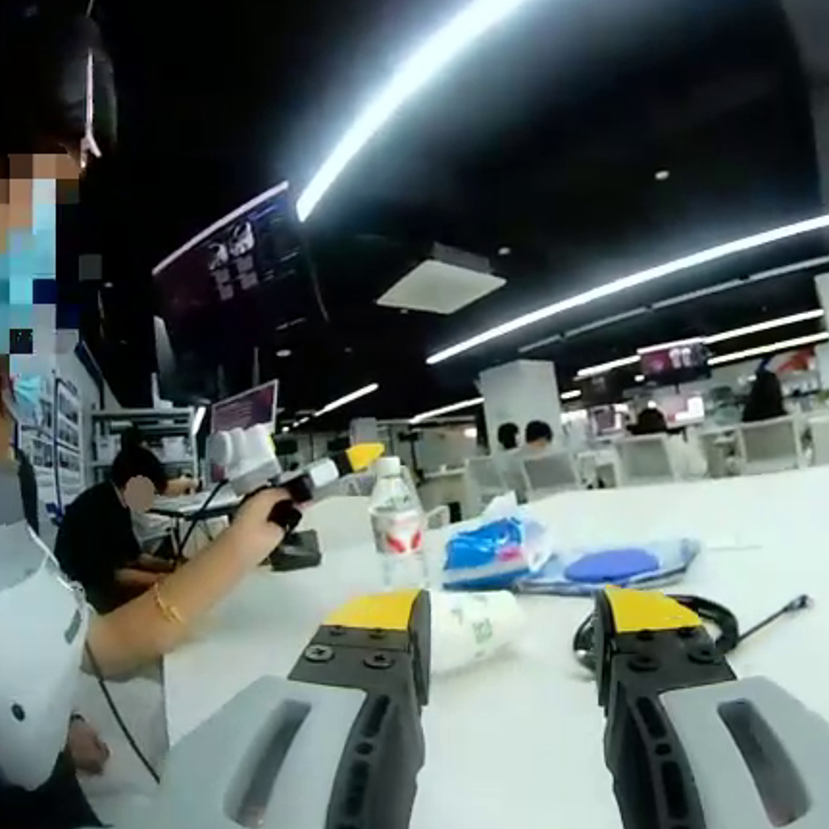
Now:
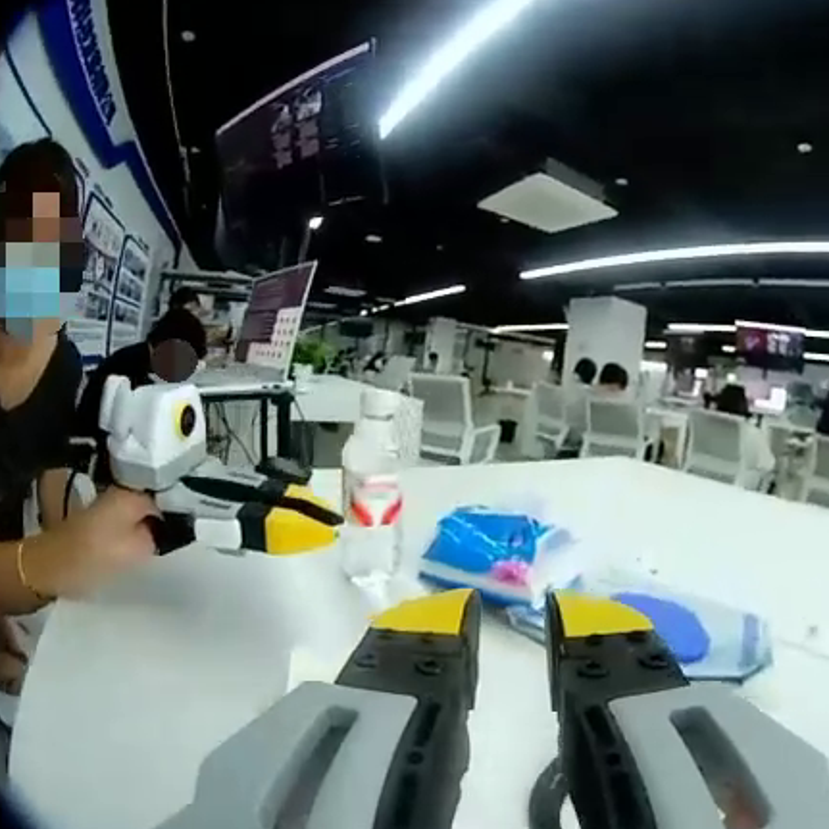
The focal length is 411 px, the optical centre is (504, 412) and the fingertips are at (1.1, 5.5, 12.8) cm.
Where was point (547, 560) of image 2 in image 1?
[531, 540]
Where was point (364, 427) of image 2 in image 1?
[381, 485]
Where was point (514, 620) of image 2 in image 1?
[522, 586]
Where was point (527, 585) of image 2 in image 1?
[522, 556]
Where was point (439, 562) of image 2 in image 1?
[455, 567]
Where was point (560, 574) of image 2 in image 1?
[542, 546]
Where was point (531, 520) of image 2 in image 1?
[510, 518]
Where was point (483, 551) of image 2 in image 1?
[485, 547]
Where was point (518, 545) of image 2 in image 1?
[507, 536]
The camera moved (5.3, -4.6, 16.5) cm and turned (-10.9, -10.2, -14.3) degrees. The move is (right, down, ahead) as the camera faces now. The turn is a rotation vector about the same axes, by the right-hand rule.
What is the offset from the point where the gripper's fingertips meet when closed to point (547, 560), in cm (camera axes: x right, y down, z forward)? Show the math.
In image 1: (531, 540)
Lens distortion: small
Without the rotation = (531, 540) rotated by (10.9, 10.2, 14.3) degrees = (580, 472)
Parallax in y = 472 - 560 = -88 px
Pixels from centre = 472 - 412 = 60 px
Depth = (focal length * move down - pixels from centre * move ahead) / parallax = (411 * (-4.6) - 60 * 16.5) / (-88) = (-1890.6 - 990) / (-88) = -2880.6 / (-88) = 32.7 cm
Right of the camera ~ 3.6 cm
Down from the camera ~ 12.4 cm
Offset = (right, down, depth) - fingertips = (3.6, 12.4, 32.7) - (1.1, 5.5, 12.8) = (2.5, 6.9, 19.9) cm
Between the fingers? no
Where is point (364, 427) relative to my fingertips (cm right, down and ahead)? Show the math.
In image 1: (381, 485)
Lens distortion: small
Without the rotation = (381, 485) rotated by (10.9, 10.2, 14.3) degrees = (454, 383)
Parallax in x = 454 - 364 = 90 px
Pixels from centre = 454 - 504 = -50 px
Depth = (focal length * move right - pixels from centre * move ahead) / parallax = (411 * 5.3 - (-50) * 16.5) / 90 = (2178.3 - (-825)) / 90 = 3003.3 / 90 = 33.4 cm
Right of the camera ~ -11.8 cm
Down from the camera ~ 1.3 cm
Offset = (right, down, depth) - fingertips = (-11.8, 1.3, 33.4) - (1.1, 5.5, 12.8) = (-12.9, -4.2, 20.6) cm
Between the fingers? no
